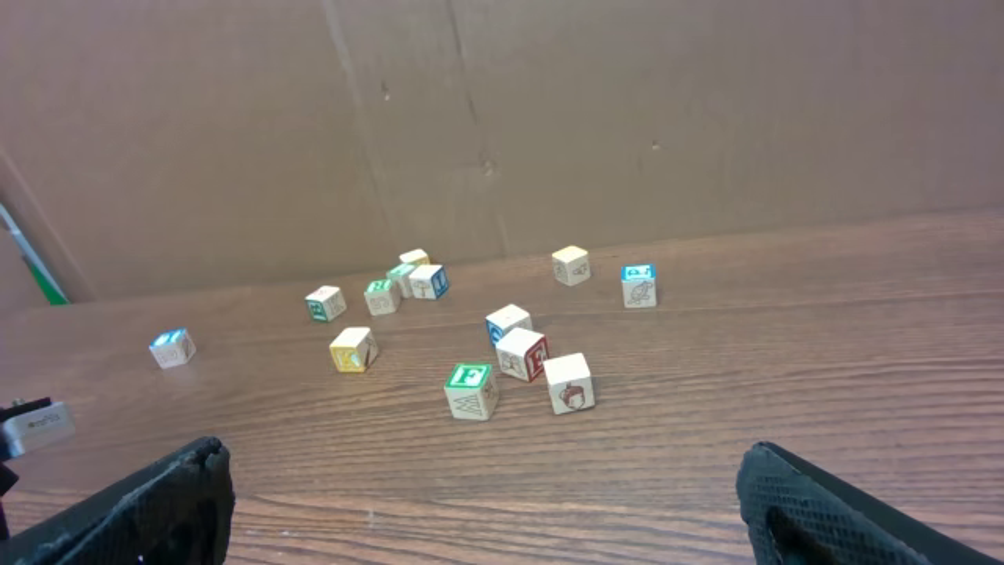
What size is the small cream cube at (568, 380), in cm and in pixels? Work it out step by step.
Actual span ≈ 3.8 cm
Edge pixels: (564, 357), (575, 409)
Span in the image = √((575 - 564)² + (409 - 357)²) = 53 px
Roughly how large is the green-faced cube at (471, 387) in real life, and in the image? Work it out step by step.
Actual span ≈ 4.0 cm
Edge pixels: (471, 364), (471, 418)
Span in the image = 418 - 364 = 54 px
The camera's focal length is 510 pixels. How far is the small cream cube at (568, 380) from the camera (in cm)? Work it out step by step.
Distance = focal length · actual span / span in the image = 510 · 3.8 / 53 = 36.6 cm
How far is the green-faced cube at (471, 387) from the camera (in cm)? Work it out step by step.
Distance = focal length · actual span / span in the image = 510 · 4.0 / 54 = 37.8 cm
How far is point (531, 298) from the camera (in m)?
0.542
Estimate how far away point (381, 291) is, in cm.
57.0
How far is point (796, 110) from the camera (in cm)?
51.8
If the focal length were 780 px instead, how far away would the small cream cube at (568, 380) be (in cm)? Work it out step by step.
Distance = focal length · actual span / span in the image = 780 · 3.8 / 53 = 55.9 cm
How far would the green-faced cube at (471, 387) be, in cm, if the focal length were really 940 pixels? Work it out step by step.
Distance = focal length · actual span / span in the image = 940 · 4.0 / 54 = 69.6 cm
